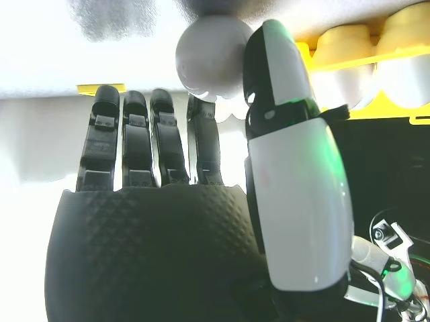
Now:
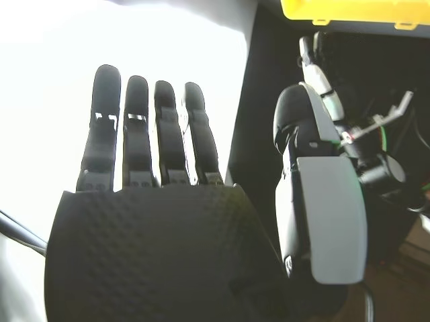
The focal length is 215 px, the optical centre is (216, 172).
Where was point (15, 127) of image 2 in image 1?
[30, 304]
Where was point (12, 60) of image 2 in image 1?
[17, 250]
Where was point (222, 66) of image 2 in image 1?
[224, 165]
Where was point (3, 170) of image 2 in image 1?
out of view
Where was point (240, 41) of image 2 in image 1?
[238, 131]
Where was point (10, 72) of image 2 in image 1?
[17, 261]
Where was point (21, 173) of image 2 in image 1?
out of view
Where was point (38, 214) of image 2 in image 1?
out of view
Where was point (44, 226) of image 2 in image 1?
out of view
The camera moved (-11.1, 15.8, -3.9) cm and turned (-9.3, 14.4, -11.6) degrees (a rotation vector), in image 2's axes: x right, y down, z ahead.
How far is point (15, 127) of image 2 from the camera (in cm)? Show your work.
In image 1: (30, 304)
Lens distortion: too large to triangulate
Depth by eye ≈ 29.3 cm
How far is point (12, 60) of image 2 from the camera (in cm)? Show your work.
In image 1: (17, 250)
Lens distortion: too large to triangulate
Depth by eye ≈ 27.2 cm
